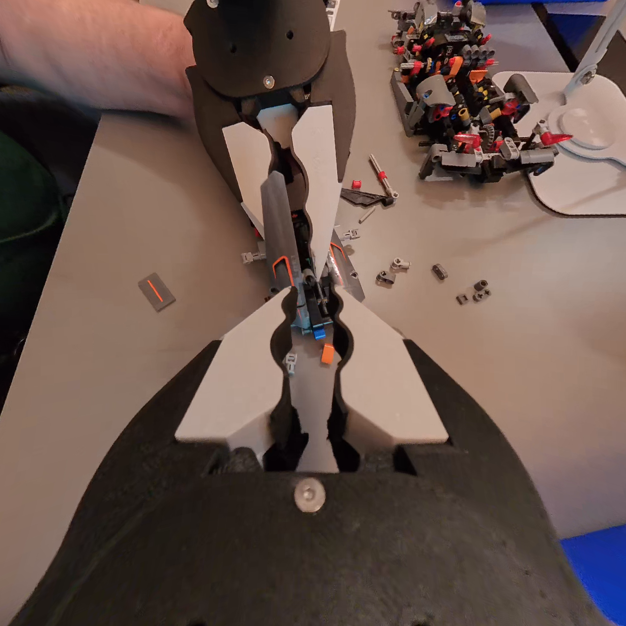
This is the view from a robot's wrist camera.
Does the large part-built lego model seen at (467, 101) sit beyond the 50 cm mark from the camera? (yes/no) no
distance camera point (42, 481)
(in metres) It's roughly 0.171 m from the lens.
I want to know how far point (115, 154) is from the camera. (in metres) It's 0.269 m away.
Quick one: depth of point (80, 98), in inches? It's 10.5 in away.
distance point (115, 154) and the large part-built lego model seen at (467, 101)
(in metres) About 0.372 m.
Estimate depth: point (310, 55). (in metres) Roughly 0.138 m.
